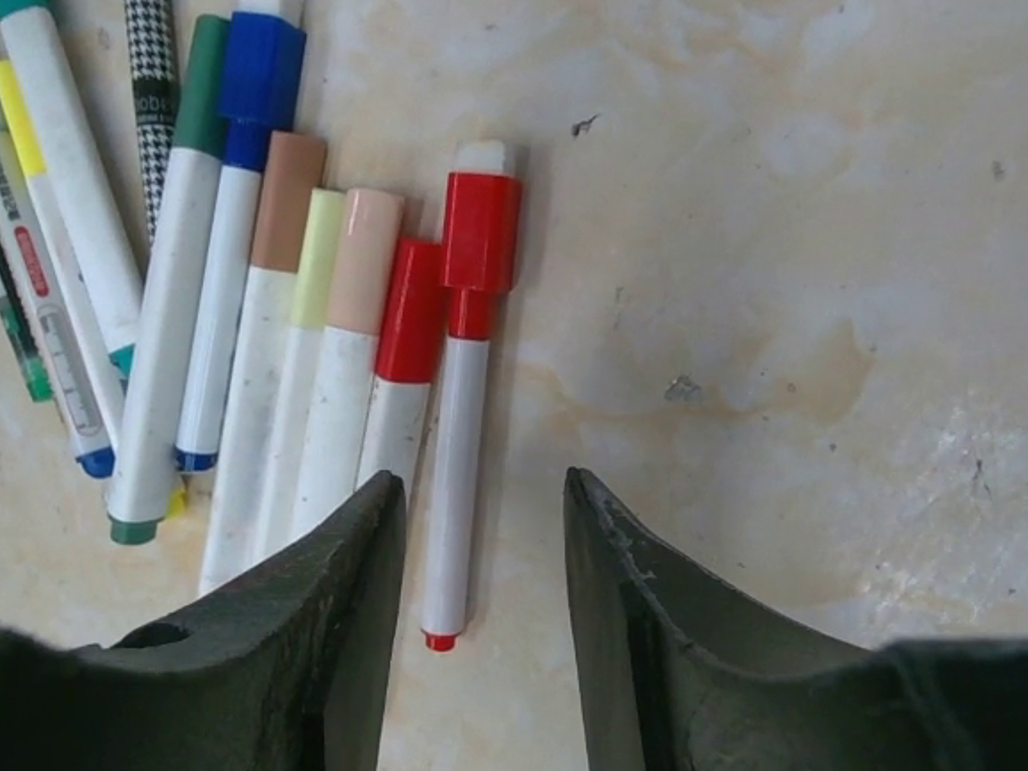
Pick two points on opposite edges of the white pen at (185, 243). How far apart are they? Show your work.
Actual size ≈ 12.3 cm
Opposite edges: (132, 543), (226, 19)
Size in the image = √((226 - 132)² + (543 - 19)²) = 532 px
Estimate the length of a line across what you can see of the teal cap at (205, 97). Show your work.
Actual size ≈ 3.0 cm
Opposite edges: (196, 150), (219, 17)
Size in the image = √((219 - 196)² + (150 - 17)²) = 135 px
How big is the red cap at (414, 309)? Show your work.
Actual size ≈ 3.1 cm
Opposite edges: (404, 382), (425, 241)
Size in the image = √((425 - 404)² + (382 - 241)²) = 143 px
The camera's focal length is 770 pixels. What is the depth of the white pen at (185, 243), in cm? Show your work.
Distance = focal length × actual size / size in the image = 770 × 12.3 / 532 = 17.8 cm
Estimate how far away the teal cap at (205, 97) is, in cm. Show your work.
Distance = focal length × actual size / size in the image = 770 × 3.0 / 135 = 17.1 cm
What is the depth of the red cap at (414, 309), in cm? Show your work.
Distance = focal length × actual size / size in the image = 770 × 3.1 / 143 = 16.7 cm
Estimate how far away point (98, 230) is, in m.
0.186
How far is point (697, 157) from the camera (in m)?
0.152
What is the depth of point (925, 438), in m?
0.145
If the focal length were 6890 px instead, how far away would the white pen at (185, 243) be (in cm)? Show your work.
Distance = focal length × actual size / size in the image = 6890 × 12.3 / 532 = 159.3 cm
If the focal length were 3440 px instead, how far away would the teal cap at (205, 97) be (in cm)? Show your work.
Distance = focal length × actual size / size in the image = 3440 × 3.0 / 135 = 76.4 cm
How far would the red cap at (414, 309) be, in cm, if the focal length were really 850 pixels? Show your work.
Distance = focal length × actual size / size in the image = 850 × 3.1 / 143 = 18.4 cm
